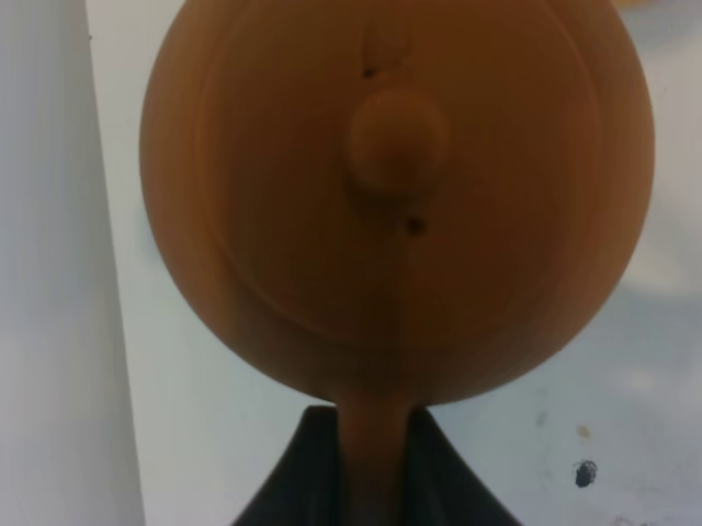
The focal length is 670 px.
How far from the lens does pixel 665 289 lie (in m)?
0.185

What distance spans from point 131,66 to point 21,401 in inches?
6.67

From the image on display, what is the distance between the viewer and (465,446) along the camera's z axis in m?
0.230

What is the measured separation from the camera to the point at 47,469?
0.341 m

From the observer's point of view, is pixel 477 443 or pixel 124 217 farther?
pixel 124 217

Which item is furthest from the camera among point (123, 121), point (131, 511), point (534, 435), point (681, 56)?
point (131, 511)

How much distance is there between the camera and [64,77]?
28.4cm

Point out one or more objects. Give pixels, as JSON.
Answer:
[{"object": "brown teapot", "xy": [395, 197]}]

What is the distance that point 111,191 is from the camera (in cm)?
28.5

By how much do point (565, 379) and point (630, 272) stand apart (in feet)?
0.131

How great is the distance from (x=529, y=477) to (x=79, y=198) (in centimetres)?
21.6

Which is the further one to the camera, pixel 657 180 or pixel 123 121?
pixel 123 121

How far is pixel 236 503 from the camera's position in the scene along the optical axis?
0.951 feet

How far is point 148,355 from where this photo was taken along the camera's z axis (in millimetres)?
298

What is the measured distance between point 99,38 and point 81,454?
0.664 feet

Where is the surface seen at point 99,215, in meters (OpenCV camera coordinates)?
(-0.110, -0.019, 0.294)

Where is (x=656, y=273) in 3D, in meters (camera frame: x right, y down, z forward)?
(0.084, 0.004, 0.185)

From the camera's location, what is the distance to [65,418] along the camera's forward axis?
0.331 m
